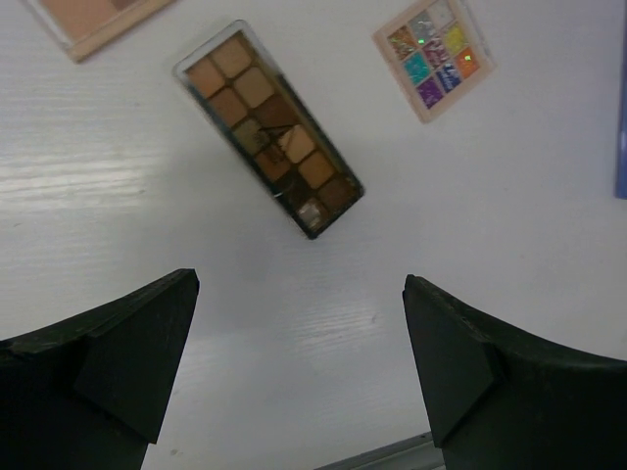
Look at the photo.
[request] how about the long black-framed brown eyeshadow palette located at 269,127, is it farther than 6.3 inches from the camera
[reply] Yes.
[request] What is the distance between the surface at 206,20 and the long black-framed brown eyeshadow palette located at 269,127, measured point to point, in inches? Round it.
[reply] 3 inches.
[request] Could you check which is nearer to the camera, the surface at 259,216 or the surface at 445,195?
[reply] The surface at 259,216.
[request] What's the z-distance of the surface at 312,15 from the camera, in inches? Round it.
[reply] 9 inches.
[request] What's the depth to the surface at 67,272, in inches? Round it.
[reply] 8 inches.
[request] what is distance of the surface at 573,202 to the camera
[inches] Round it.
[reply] 13 inches.
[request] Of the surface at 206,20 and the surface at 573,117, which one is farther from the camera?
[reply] The surface at 573,117.
